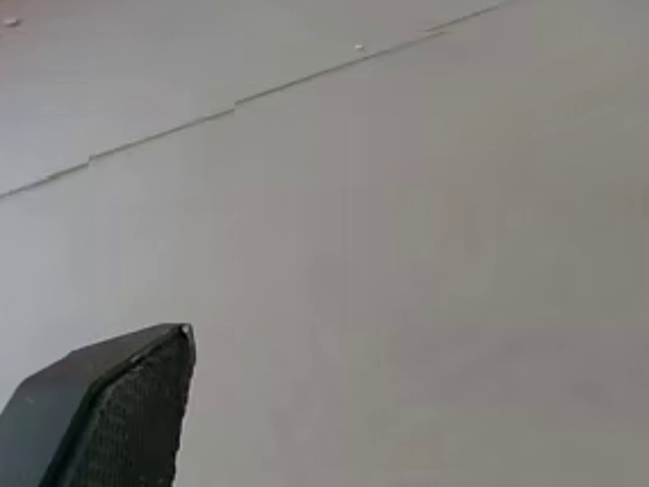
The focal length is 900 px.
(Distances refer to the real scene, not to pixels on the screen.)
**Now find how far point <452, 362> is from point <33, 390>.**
~11.7 cm

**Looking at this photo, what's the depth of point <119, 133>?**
~23.8 cm

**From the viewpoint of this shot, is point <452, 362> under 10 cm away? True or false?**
False

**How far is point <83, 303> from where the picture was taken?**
~20.0 cm

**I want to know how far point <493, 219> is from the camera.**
~21.0 cm

